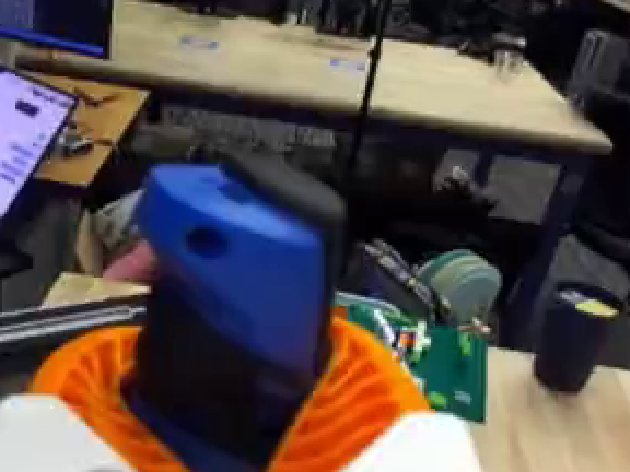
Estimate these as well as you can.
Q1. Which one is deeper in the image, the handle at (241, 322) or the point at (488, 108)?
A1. The point at (488, 108).

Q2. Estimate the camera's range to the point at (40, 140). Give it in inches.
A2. 38.0 in.

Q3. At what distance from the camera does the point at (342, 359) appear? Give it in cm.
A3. 12.1 cm.

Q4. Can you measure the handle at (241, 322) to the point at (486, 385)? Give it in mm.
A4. 756 mm.

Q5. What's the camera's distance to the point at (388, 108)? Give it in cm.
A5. 198.1 cm.

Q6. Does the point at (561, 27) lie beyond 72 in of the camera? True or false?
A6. True.

